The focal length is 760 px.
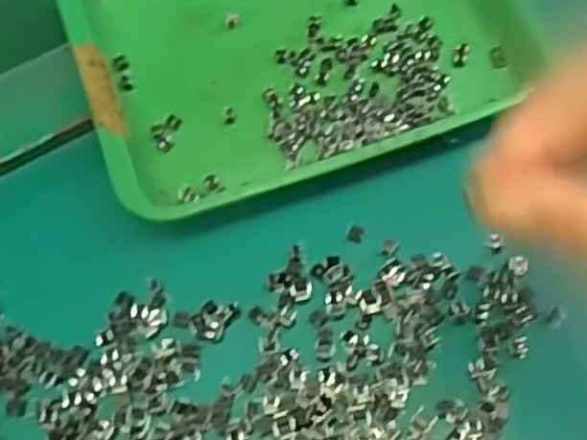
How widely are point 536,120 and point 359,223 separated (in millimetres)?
144

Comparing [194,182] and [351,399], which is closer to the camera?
[351,399]

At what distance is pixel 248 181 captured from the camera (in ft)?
1.155

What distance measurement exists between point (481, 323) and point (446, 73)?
0.133 metres

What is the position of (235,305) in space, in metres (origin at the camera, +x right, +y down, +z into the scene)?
(-0.024, 0.036, 0.322)

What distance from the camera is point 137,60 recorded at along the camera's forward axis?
386 mm

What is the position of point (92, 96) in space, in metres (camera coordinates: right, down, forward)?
(-0.090, -0.055, 0.355)

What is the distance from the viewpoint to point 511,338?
11.95 inches

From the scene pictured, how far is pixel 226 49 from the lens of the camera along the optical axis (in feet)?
1.266

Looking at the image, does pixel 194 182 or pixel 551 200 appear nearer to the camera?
pixel 551 200

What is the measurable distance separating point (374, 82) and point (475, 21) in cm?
6.8

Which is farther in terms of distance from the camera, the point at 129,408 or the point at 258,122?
the point at 258,122

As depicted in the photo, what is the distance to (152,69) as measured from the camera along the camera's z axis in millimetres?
383

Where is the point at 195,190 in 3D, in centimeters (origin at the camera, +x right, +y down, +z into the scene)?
(-4.4, -1.3, 35.2)

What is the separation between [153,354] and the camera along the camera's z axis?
0.314 meters

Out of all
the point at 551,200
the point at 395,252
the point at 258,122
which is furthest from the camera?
the point at 258,122

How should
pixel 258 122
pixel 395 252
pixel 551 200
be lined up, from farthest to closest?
pixel 258 122 → pixel 395 252 → pixel 551 200

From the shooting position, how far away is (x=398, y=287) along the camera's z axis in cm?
31.9

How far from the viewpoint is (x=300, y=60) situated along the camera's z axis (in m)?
0.380

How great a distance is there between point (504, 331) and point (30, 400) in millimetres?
193

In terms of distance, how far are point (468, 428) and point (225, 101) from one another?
191mm

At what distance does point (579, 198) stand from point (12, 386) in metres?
0.232

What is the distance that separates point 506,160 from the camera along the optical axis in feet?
0.684
